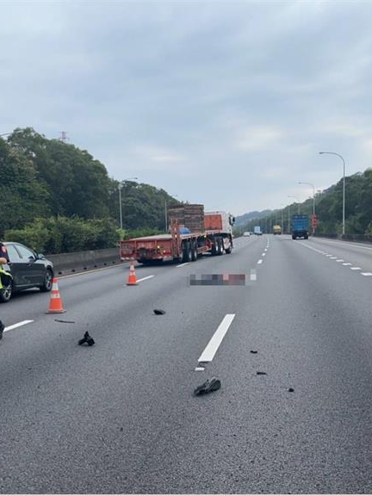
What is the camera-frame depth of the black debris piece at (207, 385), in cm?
555.9
